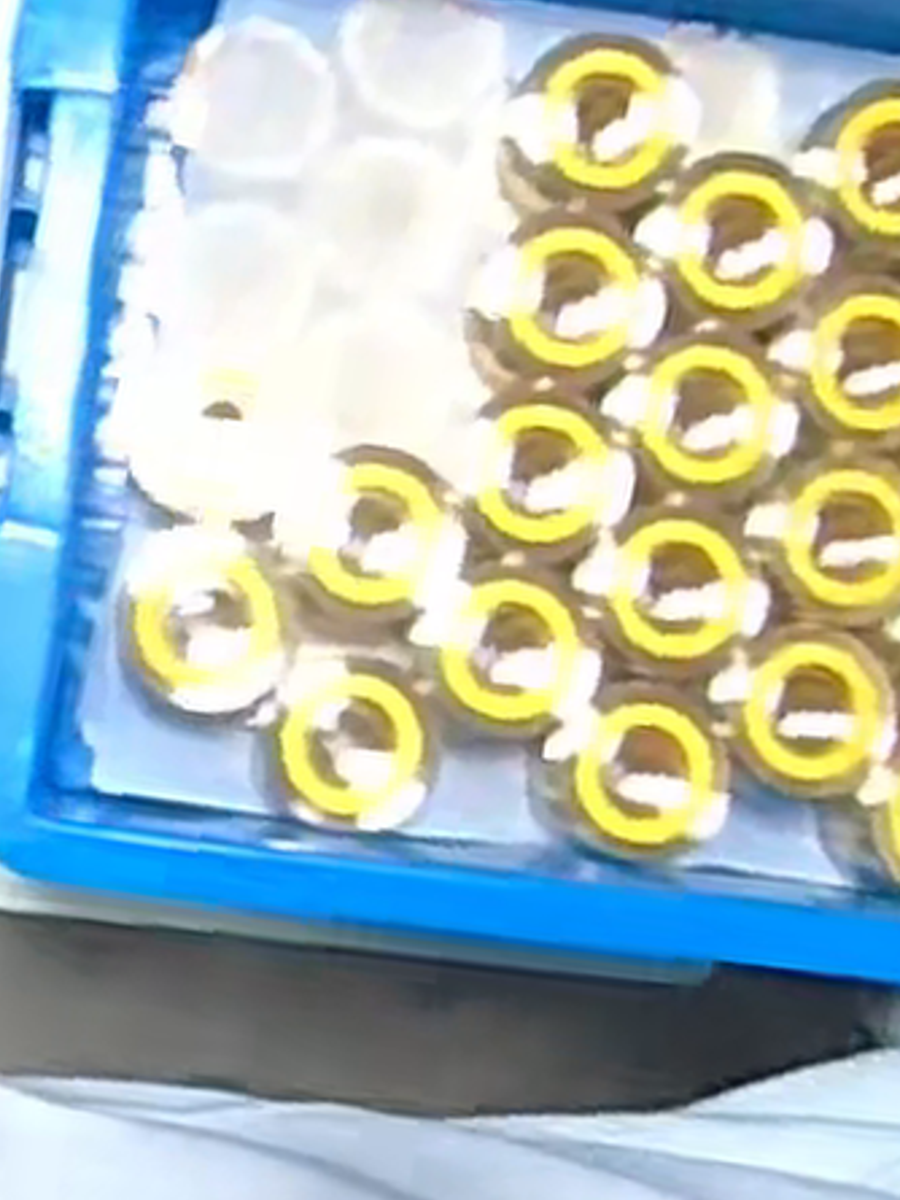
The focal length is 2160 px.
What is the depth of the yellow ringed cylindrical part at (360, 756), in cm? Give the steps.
Edge pixels: (348, 660), (350, 834)
True size ≈ 4.1 cm
Size in pixels = √((350 − 348)² + (834 − 660)²) = 174 px
Distance = focal length × true size ÷ size in pixels = 2160 × 4.1 ÷ 174 = 50.9 cm
